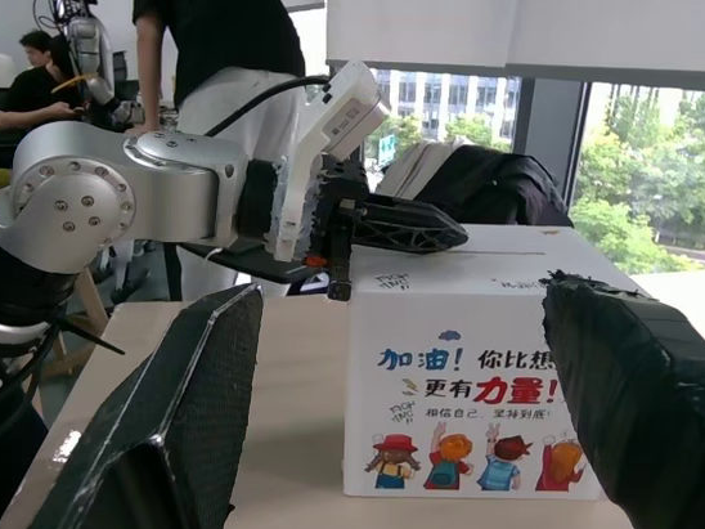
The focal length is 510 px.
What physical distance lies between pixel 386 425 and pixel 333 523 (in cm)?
6.3

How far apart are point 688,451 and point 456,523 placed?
9.97 inches

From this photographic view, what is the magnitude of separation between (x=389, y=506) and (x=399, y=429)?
0.05m

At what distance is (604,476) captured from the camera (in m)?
0.08

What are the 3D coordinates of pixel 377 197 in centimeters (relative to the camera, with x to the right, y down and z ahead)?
(1.4, -3.8, 28.6)

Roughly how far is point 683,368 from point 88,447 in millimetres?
75

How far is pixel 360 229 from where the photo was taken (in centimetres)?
27.8

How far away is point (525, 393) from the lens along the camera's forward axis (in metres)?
0.27

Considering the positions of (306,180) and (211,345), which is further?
(306,180)

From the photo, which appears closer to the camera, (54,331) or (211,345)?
(211,345)

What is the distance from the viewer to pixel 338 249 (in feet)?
0.89

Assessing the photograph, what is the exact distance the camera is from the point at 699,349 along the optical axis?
6.8cm

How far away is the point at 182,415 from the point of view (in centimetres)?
6.3

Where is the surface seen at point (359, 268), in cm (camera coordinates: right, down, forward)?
(0.4, 0.2, 27.8)

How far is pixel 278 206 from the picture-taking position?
26.5 cm

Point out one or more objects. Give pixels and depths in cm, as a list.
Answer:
- white box [470,386]: 27.3 cm

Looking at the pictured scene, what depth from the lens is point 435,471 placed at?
29.7 cm
